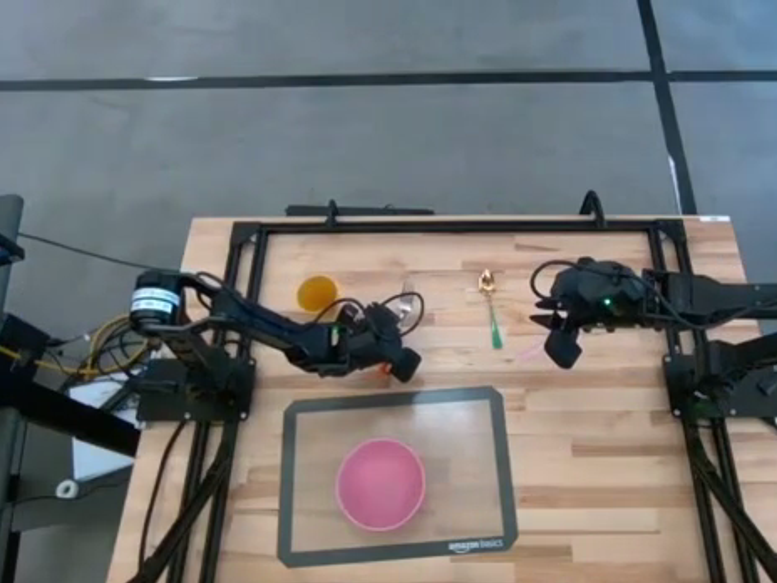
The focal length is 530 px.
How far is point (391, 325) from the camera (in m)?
0.926
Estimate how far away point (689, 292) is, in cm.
73.1
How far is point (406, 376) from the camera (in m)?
0.946
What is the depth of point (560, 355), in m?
0.817
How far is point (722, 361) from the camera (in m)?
0.888
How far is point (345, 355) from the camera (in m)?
0.852
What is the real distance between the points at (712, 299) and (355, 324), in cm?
59.6
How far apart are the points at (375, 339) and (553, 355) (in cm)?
27.8
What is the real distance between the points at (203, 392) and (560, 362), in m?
0.601
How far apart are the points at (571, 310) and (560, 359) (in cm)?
8.3
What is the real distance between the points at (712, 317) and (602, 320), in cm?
15.4
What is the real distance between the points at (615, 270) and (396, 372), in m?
0.429
